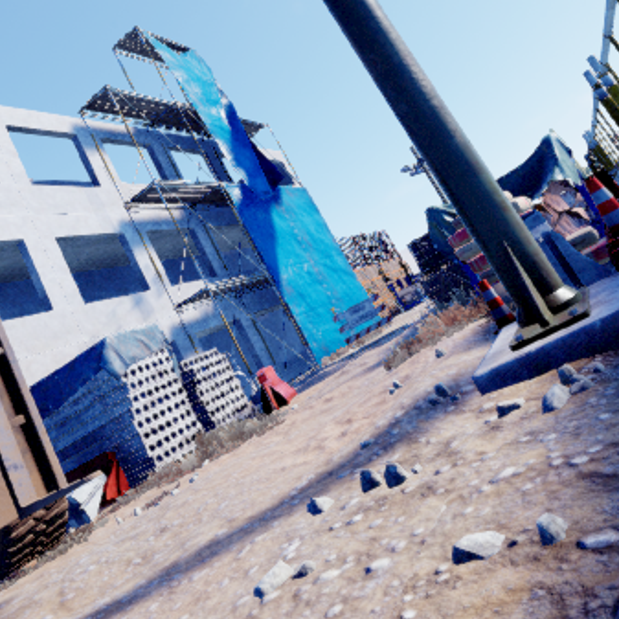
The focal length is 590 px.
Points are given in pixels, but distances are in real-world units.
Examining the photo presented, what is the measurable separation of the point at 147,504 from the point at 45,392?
162 inches

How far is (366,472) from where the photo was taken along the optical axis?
3.13 metres

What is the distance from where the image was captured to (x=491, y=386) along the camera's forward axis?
11.9ft

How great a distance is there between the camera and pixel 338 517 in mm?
2965

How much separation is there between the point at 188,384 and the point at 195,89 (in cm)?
1623

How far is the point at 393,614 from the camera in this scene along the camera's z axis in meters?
1.80

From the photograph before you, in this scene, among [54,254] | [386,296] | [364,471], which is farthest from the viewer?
[386,296]

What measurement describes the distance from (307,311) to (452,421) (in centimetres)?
1988

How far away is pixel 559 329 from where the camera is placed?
358cm

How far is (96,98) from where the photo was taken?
64.4 ft

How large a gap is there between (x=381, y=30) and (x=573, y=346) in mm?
2504

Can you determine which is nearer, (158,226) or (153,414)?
(153,414)

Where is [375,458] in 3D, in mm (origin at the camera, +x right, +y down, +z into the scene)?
(373, 836, 3686)

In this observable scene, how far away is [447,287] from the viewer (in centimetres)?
1364

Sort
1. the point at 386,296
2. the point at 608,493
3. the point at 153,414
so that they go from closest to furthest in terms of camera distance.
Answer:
the point at 608,493
the point at 153,414
the point at 386,296

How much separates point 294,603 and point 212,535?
1.97m

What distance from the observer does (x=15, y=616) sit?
524cm

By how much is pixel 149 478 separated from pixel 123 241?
10924mm

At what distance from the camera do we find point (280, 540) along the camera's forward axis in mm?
3107

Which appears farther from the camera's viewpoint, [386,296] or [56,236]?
[386,296]

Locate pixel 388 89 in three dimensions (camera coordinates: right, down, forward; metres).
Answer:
(0.57, -1.63, 4.14)

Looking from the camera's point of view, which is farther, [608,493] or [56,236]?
[56,236]

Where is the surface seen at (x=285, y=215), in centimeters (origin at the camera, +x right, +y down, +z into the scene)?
(-112, -433, 2594)
